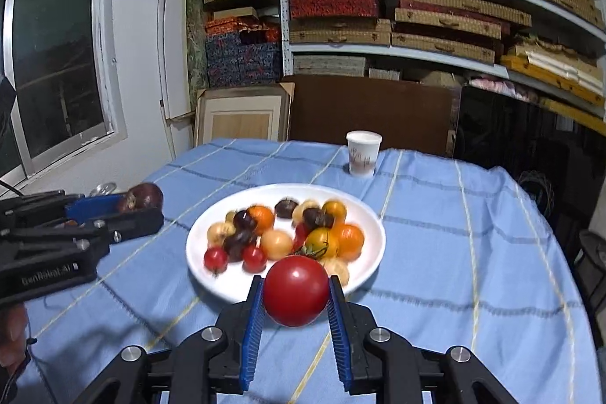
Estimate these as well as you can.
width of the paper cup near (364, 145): 6 cm
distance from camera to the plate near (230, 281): 31 cm
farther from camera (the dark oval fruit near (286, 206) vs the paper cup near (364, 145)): The paper cup
